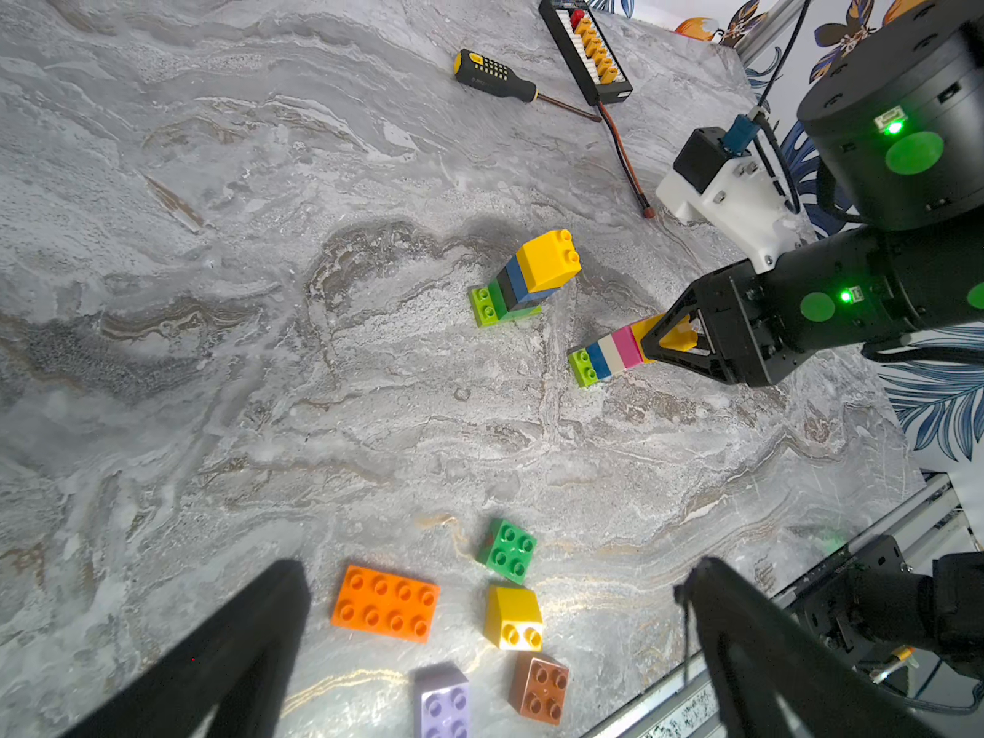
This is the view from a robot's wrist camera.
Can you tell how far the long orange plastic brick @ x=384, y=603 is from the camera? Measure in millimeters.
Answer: I'd say 266 mm.
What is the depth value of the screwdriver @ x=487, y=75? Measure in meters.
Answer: About 0.426 m.
